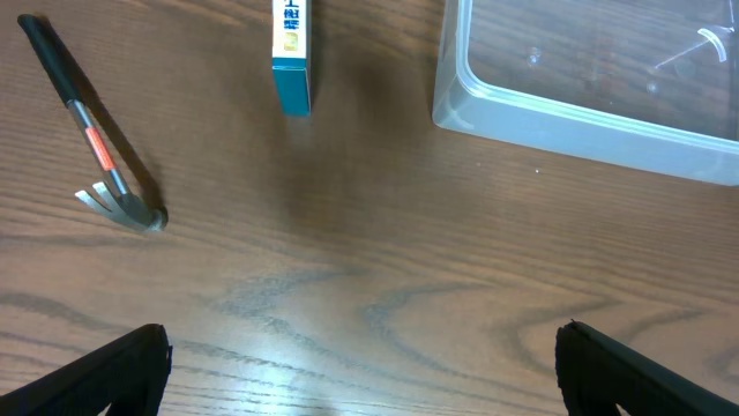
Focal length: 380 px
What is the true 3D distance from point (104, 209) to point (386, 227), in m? Best guess: 0.191m.
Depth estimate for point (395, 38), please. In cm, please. Close to 32.1cm.
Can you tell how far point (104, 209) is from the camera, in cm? The depth is 23.0cm.
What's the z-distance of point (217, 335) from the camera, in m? I'd estimate 0.273m.
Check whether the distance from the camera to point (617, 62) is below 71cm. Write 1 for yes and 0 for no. 1
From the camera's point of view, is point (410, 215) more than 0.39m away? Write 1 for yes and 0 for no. 0
